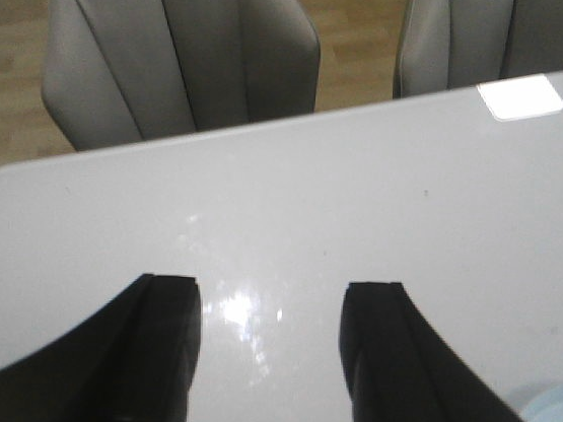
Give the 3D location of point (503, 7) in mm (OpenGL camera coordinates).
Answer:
(383, 351, -861)

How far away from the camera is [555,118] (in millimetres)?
721

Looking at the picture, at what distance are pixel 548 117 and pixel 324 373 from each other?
494 millimetres

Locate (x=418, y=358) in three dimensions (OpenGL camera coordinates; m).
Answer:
(0.024, -0.026, -0.088)

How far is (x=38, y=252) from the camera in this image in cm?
64.8

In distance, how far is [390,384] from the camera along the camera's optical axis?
0.08 meters

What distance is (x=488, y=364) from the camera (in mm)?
531

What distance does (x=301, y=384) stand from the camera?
53.2 centimetres

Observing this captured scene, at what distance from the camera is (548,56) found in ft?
2.98

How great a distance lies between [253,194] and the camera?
2.228 feet

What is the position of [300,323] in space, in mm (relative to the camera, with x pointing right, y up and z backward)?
(22, -127, -570)

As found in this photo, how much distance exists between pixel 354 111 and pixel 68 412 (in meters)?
0.72

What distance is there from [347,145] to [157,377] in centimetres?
65.6

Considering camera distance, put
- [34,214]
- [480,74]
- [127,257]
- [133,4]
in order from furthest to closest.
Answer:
[480,74], [133,4], [34,214], [127,257]

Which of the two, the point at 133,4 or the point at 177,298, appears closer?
the point at 177,298

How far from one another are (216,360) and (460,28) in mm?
679

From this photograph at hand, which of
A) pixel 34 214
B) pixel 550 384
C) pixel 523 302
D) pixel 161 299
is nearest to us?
pixel 161 299

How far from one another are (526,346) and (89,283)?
1.660 ft

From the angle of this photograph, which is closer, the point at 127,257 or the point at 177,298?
the point at 177,298

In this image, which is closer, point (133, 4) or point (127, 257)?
point (127, 257)

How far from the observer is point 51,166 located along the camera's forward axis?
2.405ft

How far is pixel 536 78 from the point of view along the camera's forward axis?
773mm

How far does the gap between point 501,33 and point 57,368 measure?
3.210 feet
